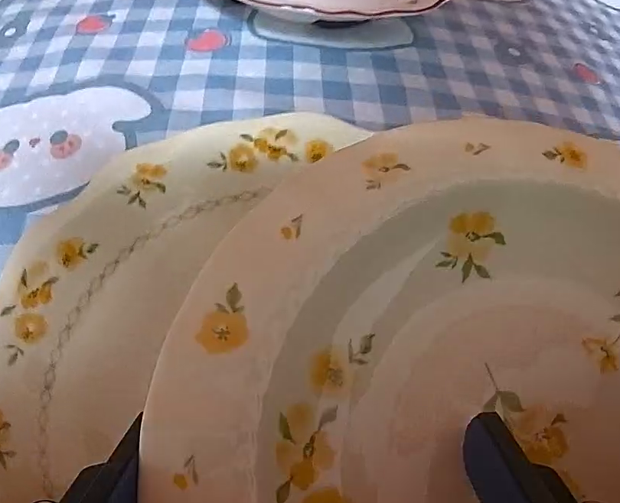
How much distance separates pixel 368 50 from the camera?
0.256m

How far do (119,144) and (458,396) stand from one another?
17.5cm

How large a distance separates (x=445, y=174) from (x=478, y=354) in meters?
0.052

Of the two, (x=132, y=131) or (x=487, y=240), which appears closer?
(x=487, y=240)

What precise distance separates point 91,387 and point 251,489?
0.216ft

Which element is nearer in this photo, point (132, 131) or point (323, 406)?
point (323, 406)

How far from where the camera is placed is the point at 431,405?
119 mm

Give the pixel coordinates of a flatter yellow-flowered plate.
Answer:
(98, 293)

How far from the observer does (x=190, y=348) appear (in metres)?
0.100

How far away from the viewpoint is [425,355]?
0.408ft

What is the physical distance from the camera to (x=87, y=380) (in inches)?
4.91

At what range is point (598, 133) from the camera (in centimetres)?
25.5

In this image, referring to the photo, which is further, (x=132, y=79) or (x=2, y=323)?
(x=132, y=79)

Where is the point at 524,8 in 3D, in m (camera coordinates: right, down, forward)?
(0.176, -0.206, 0.326)

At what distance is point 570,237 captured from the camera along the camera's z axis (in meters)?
0.131

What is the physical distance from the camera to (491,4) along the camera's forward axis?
317 mm

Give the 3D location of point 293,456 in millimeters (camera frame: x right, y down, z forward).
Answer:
(-4, 47, 100)

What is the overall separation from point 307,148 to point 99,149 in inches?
3.97
